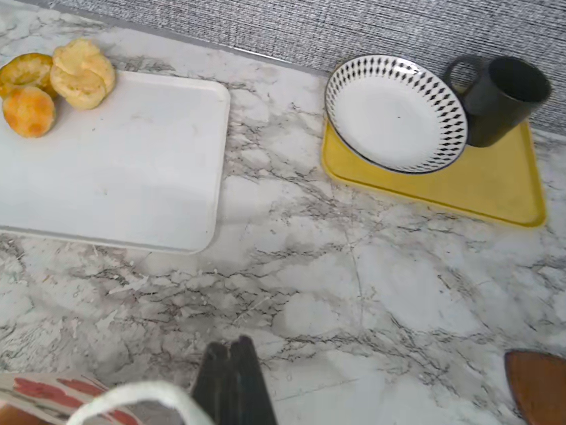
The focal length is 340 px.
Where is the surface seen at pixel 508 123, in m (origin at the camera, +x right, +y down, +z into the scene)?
(0.312, -0.123, 0.533)

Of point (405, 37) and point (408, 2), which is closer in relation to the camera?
point (408, 2)

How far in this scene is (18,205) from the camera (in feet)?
1.337

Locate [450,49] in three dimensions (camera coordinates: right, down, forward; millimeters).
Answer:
(259, -245, 565)

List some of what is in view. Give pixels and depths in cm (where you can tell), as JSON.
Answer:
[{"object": "wooden spatula", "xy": [560, 411], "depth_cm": 44.1}, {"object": "white cord handle", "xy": [147, 393]}]

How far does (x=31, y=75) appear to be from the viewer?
434 mm

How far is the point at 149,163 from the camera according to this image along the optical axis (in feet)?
1.536

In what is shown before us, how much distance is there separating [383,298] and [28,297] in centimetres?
43.3

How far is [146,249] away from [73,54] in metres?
0.300

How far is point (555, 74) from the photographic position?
577mm

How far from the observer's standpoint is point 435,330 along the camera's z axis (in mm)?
457

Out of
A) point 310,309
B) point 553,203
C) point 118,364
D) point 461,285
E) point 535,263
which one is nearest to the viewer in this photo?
point 118,364

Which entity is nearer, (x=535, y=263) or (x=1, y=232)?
(x=1, y=232)

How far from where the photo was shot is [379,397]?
0.414 m

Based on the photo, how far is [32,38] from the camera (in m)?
0.522

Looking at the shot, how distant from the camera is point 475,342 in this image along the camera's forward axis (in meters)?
0.461

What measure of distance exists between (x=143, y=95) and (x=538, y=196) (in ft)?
2.001

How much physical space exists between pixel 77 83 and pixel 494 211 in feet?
2.061
